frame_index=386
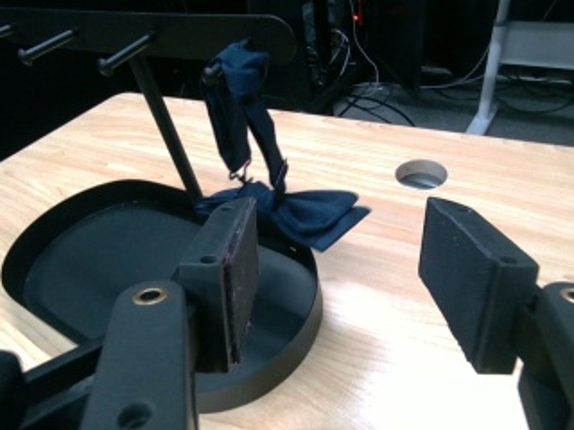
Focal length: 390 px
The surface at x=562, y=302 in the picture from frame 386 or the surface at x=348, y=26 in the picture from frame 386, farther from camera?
The surface at x=348, y=26 in the picture from frame 386

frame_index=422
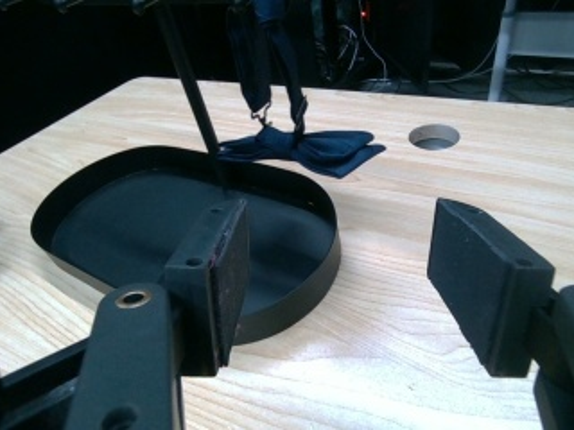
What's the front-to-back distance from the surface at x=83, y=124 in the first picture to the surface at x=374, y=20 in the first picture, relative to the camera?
116.2 centimeters

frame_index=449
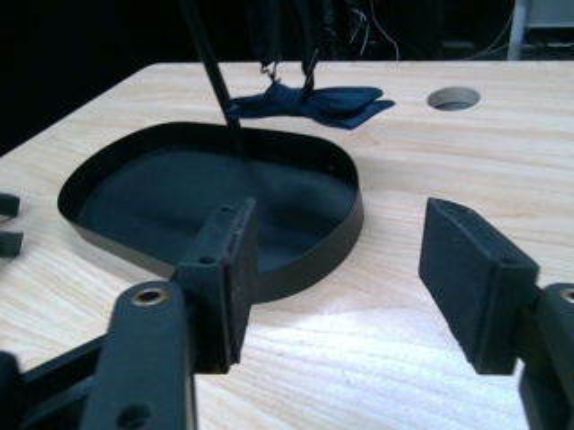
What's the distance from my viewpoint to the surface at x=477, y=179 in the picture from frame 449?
28.4 centimeters

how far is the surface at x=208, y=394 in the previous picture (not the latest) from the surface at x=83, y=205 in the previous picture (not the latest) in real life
27.2 centimeters

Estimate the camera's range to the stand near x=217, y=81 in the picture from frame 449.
32.4 centimeters

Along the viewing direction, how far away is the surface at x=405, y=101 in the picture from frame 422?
45.2 centimeters

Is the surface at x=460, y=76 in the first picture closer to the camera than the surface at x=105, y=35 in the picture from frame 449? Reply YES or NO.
NO

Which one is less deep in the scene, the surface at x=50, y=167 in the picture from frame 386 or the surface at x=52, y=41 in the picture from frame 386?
The surface at x=52, y=41 in the picture from frame 386

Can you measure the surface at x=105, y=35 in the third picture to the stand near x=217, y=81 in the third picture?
109.0 centimeters

